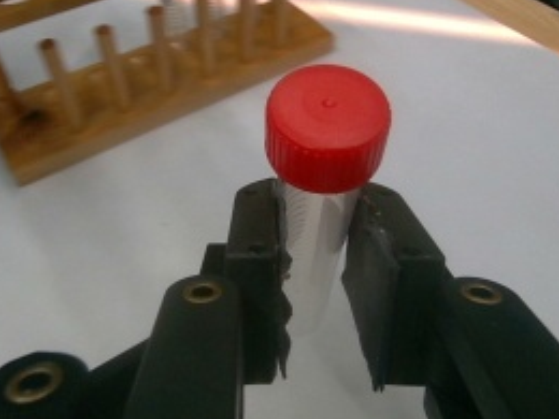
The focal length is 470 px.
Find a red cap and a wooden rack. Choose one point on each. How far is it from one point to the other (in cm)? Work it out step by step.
Red cap: pixel (327, 106), depth ≈ 6.6 cm
Wooden rack: pixel (65, 119), depth ≈ 28.8 cm
Offset in the image plane ≈ 13.8 cm
Depth offset = 28.8 - 6.6 = 22.2 cm
Total distance = √(offset in the image plane² + depth offset²) = √(13.8² + 22.2²) = 26.1 cm
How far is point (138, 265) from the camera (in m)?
0.243
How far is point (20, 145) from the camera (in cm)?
27.4
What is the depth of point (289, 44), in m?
0.340
